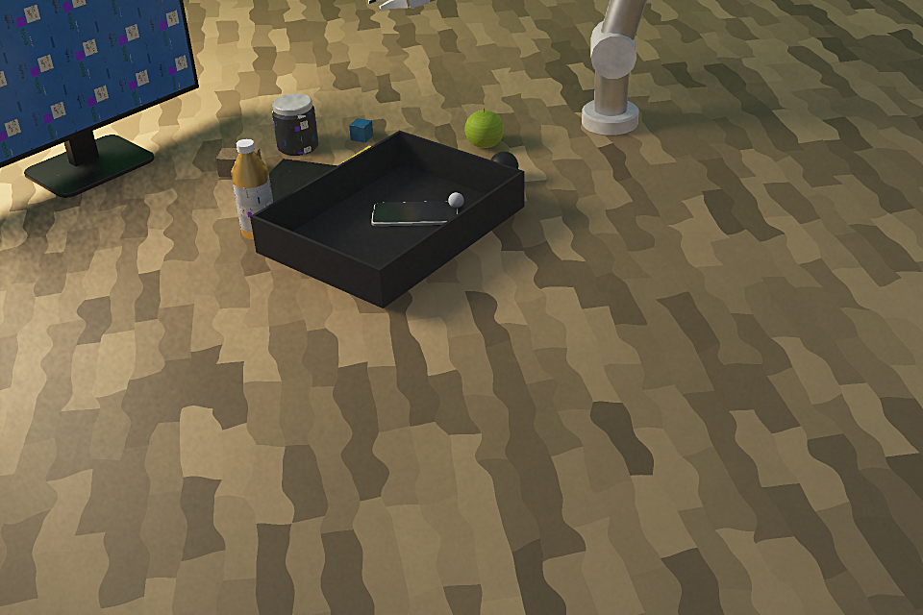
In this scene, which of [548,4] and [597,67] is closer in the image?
[597,67]

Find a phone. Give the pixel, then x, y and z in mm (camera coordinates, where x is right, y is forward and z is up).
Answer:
(412, 213), at (-89, 2026, 172)

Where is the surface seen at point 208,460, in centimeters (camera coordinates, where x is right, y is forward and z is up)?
(-35.0, 152.0, -21.2)

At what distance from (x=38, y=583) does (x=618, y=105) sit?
1451 mm

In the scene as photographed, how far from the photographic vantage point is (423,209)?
2036 millimetres

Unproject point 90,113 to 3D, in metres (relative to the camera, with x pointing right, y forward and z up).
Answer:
(-0.740, 2.200, 0.387)

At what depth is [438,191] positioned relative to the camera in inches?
82.92

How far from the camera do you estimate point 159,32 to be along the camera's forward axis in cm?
224.7

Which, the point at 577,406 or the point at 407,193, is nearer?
the point at 577,406

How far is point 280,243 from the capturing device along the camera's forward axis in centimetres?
189.6

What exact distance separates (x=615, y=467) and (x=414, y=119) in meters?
1.131

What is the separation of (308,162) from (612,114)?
2.074 feet

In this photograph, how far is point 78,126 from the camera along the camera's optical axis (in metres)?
2.190

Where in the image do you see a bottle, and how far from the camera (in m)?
(250,184), 1.929 m

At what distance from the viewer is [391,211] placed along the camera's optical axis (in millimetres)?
2034

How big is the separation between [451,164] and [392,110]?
1.193 feet

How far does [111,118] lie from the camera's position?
223.9cm

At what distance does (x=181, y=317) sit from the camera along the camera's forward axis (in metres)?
1.802

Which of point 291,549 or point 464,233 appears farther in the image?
point 464,233
